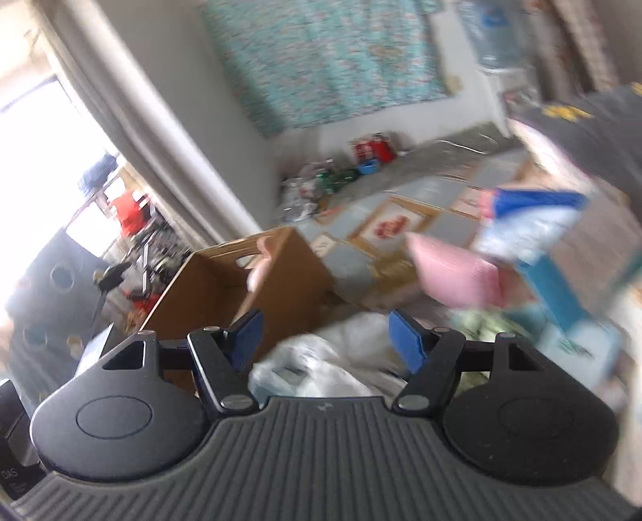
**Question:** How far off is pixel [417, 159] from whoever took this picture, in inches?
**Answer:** 64 inches.

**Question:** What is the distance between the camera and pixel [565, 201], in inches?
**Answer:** The camera is 9 inches from pixel [565, 201].

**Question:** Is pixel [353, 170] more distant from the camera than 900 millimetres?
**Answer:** Yes.

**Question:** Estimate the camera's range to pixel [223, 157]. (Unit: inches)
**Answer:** 64 inches from the camera.

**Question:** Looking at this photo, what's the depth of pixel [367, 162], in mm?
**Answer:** Roughly 1824 millimetres from the viewpoint.

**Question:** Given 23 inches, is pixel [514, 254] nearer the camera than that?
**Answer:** Yes.

